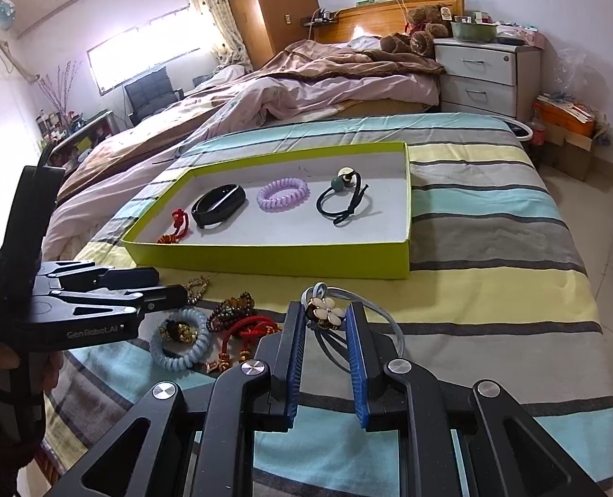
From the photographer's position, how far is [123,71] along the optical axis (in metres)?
2.06

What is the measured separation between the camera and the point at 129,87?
2.05 m

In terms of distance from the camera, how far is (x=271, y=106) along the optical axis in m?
0.87

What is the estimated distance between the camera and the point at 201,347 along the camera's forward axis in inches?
7.05

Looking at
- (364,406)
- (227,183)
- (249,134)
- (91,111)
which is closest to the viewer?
(364,406)

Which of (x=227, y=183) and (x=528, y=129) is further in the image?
(x=528, y=129)

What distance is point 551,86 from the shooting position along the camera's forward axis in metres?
0.85

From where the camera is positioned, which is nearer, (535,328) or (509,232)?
(535,328)

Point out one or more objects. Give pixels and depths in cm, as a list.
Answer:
- white flower [323,316]: 11.9 cm
- striped bedcover [491,252]: 17.9 cm
- white nightstand [486,77]: 85.3 cm
- unmade bed [301,82]: 97.5 cm

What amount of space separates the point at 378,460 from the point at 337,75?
1.20 m

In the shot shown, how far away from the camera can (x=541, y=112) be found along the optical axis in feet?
2.84

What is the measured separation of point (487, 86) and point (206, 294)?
49.24 inches

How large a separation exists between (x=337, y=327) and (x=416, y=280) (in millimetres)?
89

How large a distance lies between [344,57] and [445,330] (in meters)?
1.41

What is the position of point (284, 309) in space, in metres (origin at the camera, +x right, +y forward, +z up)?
(-0.015, 0.195, -0.041)

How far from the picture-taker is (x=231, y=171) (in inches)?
13.72

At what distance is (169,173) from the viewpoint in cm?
47.3

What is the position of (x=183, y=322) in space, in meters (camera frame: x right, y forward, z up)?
(-0.091, 0.197, -0.054)
